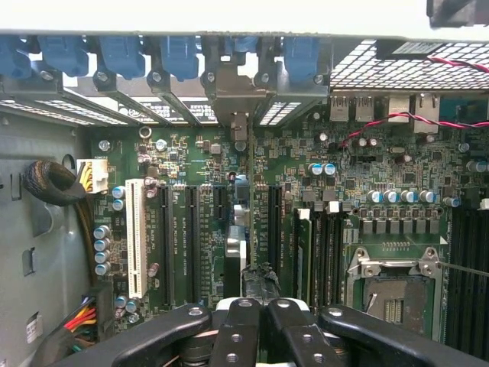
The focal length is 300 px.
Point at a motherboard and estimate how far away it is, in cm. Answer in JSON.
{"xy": [345, 219], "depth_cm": 22.9}
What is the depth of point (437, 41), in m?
0.076
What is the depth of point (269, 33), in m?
0.074
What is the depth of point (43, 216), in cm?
17.6
